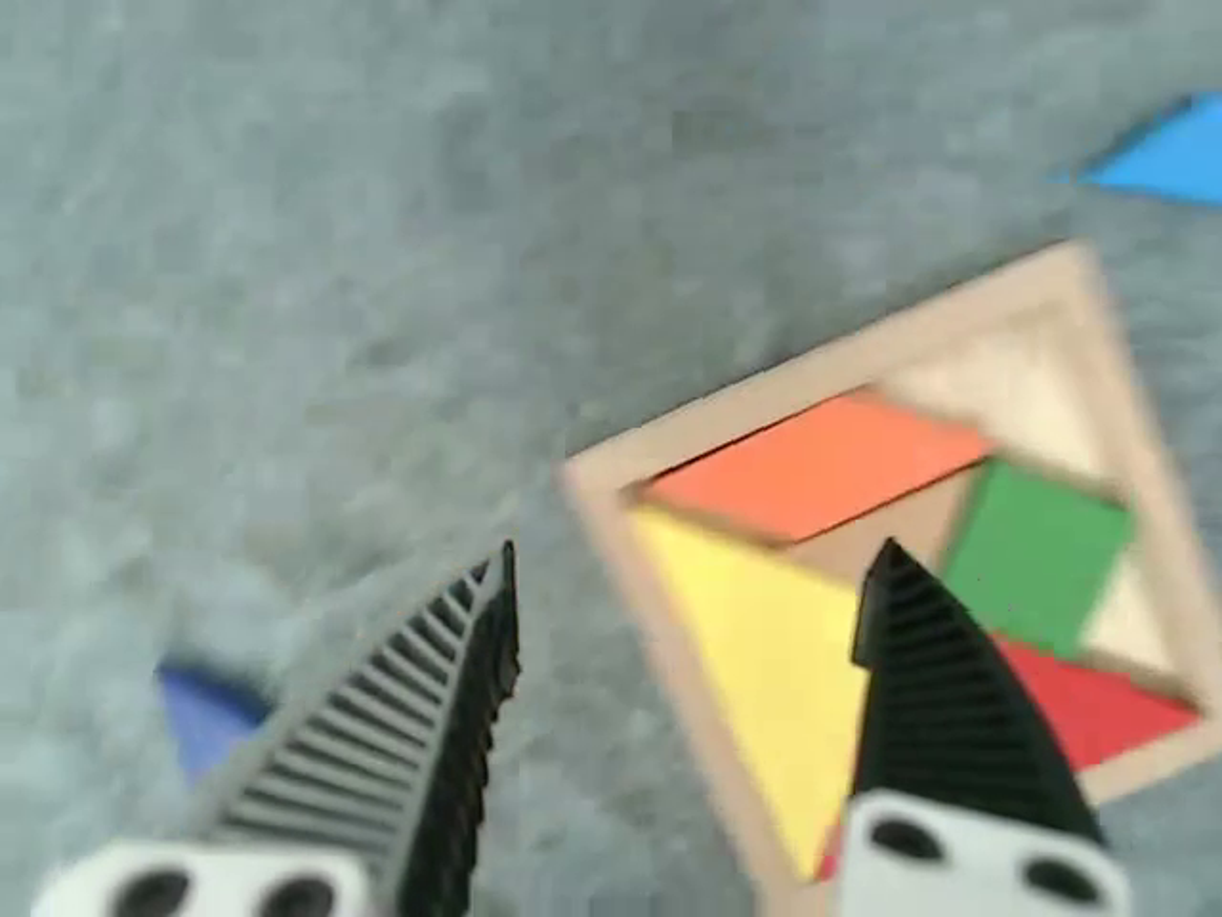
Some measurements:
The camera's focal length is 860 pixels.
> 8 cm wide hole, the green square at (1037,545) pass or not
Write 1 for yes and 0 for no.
1
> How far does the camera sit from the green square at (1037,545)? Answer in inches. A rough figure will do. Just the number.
7
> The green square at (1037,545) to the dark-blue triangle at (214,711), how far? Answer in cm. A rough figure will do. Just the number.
18
